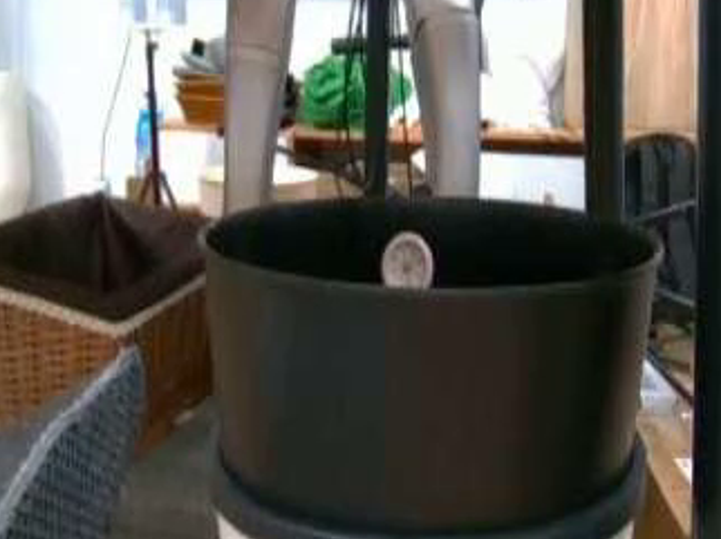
How far is the point at (500, 486) from me, looking through this camera (meters)?
0.271
How far is the point at (366, 455) from me, looking through this camera (meters)?
0.274
How far is the point at (283, 211) from me, looking through this camera (meters)?
0.441
How far is the point at (12, 153) from me, looking through this camera (meters)?
2.723
How far is the point at (269, 419) from me, looking through this camera (meters)?
0.295
How far is the point at (590, 511) from me, looking through this camera (meters)?
0.286
